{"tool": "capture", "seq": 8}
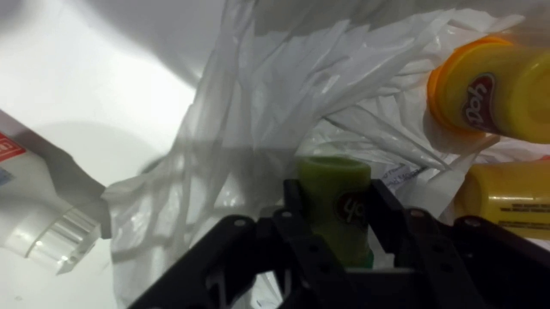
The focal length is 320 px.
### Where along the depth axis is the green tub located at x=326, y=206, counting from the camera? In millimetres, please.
145

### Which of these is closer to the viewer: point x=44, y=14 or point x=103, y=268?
point x=44, y=14

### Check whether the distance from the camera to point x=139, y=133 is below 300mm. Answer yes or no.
Yes

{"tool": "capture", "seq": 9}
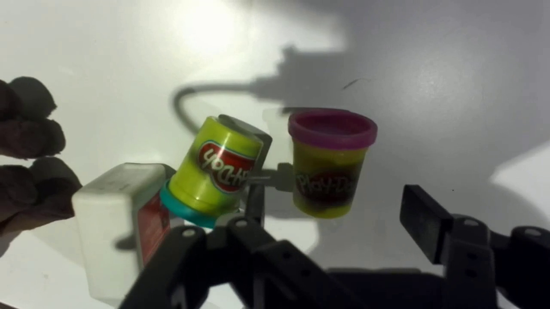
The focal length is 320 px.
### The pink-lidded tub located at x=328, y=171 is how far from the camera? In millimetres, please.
170

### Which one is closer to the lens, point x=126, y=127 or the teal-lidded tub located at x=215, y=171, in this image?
teal-lidded tub located at x=215, y=171

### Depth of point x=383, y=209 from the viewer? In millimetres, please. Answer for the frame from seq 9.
229

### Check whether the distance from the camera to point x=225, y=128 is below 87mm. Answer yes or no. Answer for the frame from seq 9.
No

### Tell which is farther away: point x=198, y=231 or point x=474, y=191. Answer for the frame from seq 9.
point x=474, y=191

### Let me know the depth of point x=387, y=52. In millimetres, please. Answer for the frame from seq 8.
151

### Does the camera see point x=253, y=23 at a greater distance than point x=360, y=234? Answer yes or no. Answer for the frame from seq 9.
No

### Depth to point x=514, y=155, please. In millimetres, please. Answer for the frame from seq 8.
179

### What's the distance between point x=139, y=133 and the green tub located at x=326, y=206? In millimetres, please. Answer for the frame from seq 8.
114

